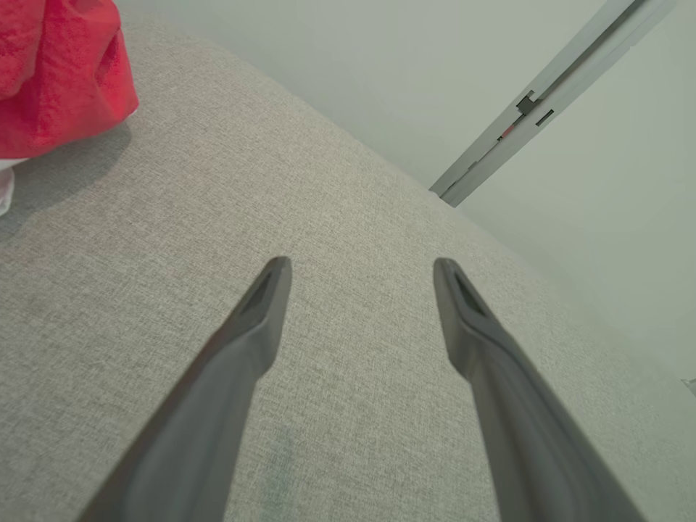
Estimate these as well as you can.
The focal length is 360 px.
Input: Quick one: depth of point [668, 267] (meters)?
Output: around 0.766 meters
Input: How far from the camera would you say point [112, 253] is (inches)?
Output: around 6.9 inches
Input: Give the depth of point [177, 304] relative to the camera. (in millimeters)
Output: around 179 millimeters
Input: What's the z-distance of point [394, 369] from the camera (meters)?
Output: around 0.227 meters
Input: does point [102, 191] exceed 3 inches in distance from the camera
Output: yes
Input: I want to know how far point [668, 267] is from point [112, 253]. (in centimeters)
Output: around 102.8 centimeters
